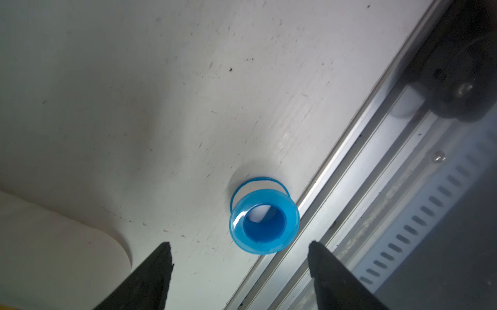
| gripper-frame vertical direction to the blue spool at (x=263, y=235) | Down. |
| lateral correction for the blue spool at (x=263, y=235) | Right. |
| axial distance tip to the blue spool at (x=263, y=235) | 3 cm. |
